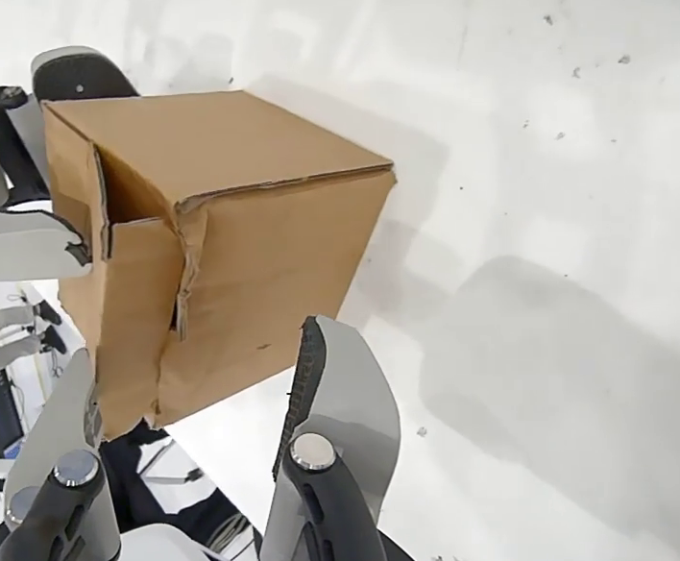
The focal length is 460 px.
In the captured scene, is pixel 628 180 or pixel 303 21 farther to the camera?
pixel 303 21

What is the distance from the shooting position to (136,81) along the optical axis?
244mm

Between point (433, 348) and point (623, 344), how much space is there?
0.053 m

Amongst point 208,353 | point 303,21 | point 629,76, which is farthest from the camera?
point 303,21

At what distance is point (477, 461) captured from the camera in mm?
161

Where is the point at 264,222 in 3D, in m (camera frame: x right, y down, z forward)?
(-0.022, -0.015, 0.126)

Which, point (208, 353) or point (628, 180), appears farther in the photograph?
point (208, 353)

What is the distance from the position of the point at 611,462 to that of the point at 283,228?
0.108 meters

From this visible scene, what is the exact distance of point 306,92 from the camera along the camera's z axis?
17.3cm

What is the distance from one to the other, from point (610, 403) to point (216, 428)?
22.7 centimetres

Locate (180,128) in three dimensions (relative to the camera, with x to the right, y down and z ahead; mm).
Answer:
(-49, -45, 137)

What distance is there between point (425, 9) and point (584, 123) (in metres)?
0.052

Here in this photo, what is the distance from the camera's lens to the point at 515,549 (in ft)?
0.521

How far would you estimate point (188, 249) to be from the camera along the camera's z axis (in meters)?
0.113

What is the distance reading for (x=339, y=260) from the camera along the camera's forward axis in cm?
16.4

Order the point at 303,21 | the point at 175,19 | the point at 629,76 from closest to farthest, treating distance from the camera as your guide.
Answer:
the point at 629,76 → the point at 303,21 → the point at 175,19

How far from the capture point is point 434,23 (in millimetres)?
139

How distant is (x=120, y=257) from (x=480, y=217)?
3.90 inches

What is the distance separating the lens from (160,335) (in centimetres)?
12.6

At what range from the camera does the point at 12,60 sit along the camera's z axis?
35.7cm

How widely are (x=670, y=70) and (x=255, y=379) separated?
138mm

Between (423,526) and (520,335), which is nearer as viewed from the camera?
(520,335)

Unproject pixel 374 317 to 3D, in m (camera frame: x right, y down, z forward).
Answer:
(0.010, 0.015, 0.177)
